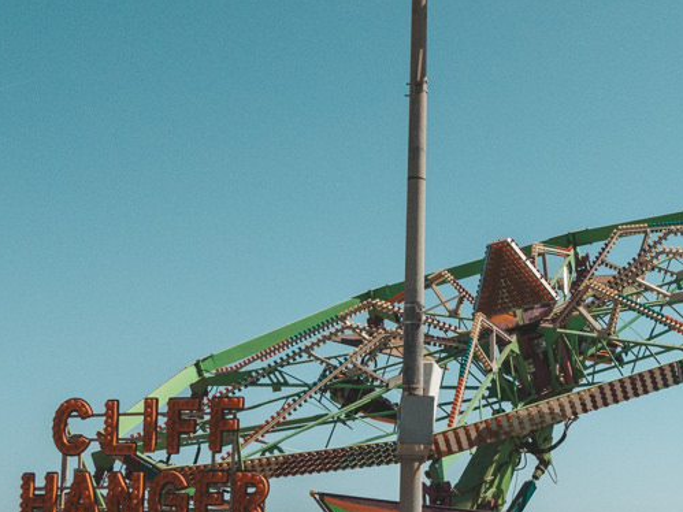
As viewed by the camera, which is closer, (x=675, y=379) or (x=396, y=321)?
(x=675, y=379)

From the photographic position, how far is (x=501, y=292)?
21.1 metres

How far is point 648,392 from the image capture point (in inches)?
739

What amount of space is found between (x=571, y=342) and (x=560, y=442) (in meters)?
1.57

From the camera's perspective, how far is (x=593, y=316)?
20.8 m

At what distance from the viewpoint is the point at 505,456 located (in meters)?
20.7

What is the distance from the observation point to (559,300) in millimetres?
20600

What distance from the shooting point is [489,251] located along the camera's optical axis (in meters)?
21.2

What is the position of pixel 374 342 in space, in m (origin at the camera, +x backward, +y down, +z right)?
(-23.08, 1.47, 0.57)

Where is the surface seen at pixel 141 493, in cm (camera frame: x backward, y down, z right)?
(-1745, 296, -244)

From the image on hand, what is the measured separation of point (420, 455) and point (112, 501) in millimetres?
5650

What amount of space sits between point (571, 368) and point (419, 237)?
8.36 meters

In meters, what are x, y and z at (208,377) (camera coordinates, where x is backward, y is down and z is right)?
(-24.23, 2.11, -2.25)

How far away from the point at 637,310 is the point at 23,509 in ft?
29.5

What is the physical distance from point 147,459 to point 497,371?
18.6 feet

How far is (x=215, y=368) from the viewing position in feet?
79.6

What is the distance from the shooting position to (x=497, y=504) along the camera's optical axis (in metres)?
21.0

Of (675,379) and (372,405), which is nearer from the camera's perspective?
(675,379)

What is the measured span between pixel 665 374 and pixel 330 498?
501 centimetres

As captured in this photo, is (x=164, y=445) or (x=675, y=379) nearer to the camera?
(x=675, y=379)

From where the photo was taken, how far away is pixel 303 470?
68.7 feet
